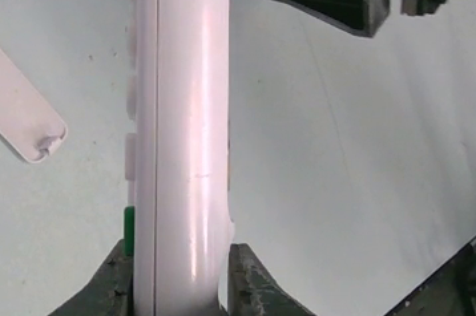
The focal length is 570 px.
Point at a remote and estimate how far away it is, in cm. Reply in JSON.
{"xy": [180, 102], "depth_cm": 10.4}
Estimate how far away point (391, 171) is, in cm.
42.9
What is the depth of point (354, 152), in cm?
40.6
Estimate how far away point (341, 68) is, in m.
0.402
